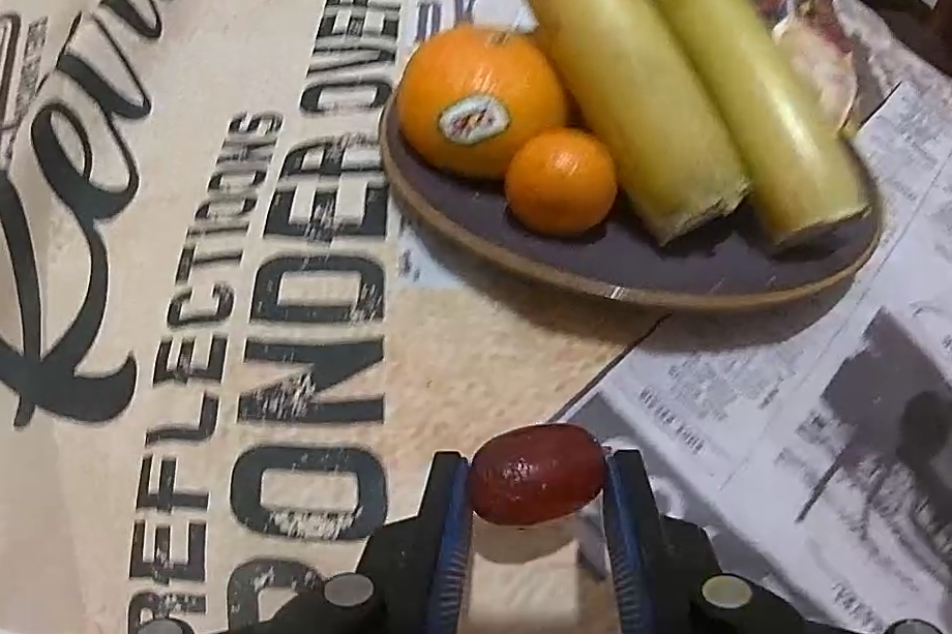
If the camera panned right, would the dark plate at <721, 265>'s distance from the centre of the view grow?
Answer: No
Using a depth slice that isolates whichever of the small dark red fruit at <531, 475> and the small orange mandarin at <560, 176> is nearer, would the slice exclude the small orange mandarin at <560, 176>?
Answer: Yes
